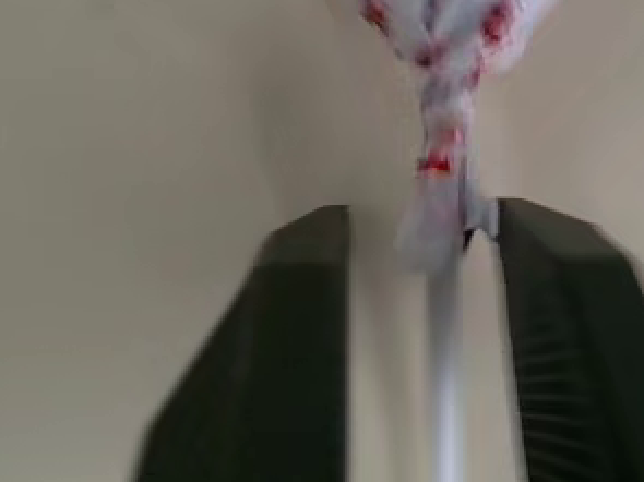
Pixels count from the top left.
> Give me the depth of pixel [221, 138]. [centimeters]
10.4 cm
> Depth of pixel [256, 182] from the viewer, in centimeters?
10.5 cm
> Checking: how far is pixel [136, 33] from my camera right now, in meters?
0.103 m
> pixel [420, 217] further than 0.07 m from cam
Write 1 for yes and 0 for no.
1
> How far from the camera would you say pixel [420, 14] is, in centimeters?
8.8 cm
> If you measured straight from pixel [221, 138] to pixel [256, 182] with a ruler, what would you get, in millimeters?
7 mm
